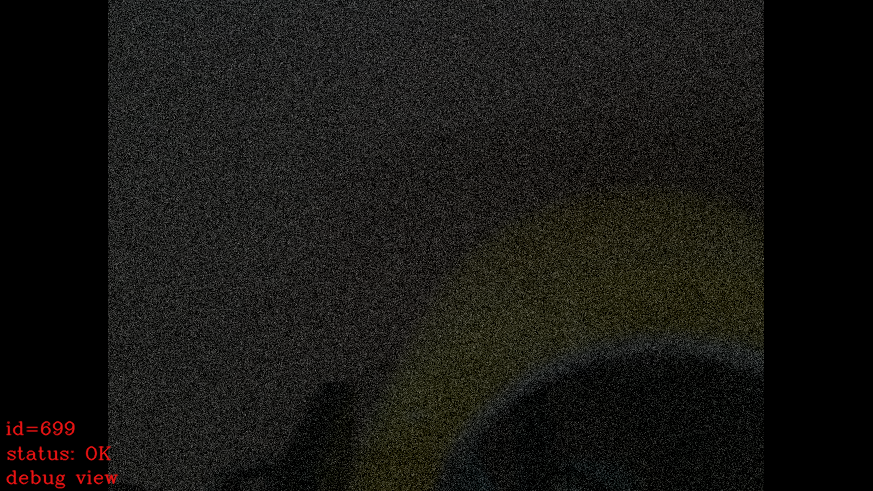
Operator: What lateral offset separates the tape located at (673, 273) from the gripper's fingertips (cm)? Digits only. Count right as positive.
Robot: +4.0
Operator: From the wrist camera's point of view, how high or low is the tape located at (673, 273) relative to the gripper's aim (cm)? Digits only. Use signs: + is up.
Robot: +4.7
